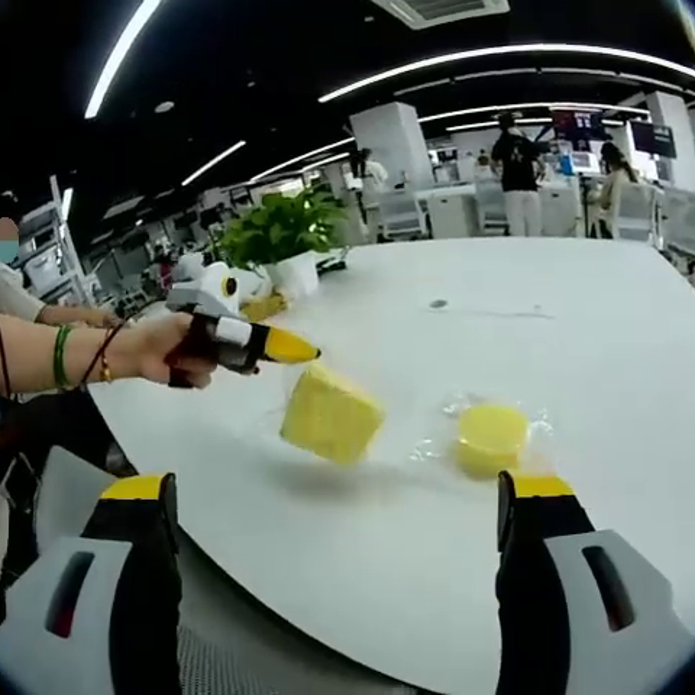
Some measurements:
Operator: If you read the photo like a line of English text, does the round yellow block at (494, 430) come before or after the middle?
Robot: after
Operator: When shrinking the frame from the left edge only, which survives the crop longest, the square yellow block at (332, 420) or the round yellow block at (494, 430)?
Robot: the round yellow block
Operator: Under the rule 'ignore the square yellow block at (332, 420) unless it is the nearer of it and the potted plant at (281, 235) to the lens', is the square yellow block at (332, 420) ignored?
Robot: no
